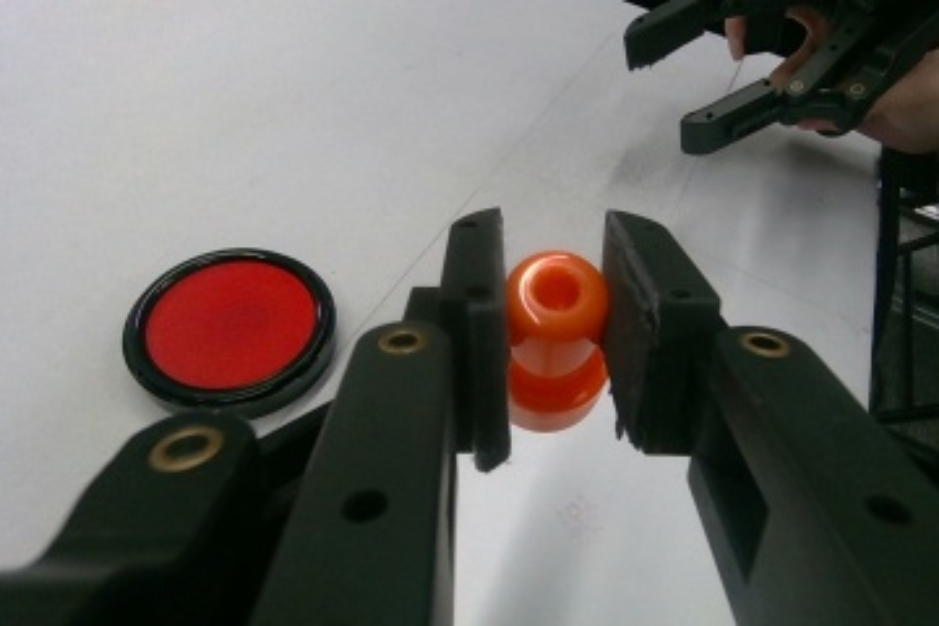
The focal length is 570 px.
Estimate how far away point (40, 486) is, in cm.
16.7
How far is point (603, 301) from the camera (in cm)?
10.5
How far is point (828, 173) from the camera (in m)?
0.35
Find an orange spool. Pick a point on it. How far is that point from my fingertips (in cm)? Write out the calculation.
Where the fingertips would meet: at (538, 288), depth ≈ 10.8 cm
Orange spool: at (556, 298), depth ≈ 10.7 cm
Forward = object depth − fingertip depth = 10.7 − 10.8 = -0.1 cm
Right of the fingertips ≈ 0.3 cm
Down from the fingertips ≈ 0.2 cm
Total distance = √(forward² + right² + down²) = √((-0.1)² + 0.3² + 0.2²) = 0.4 cm
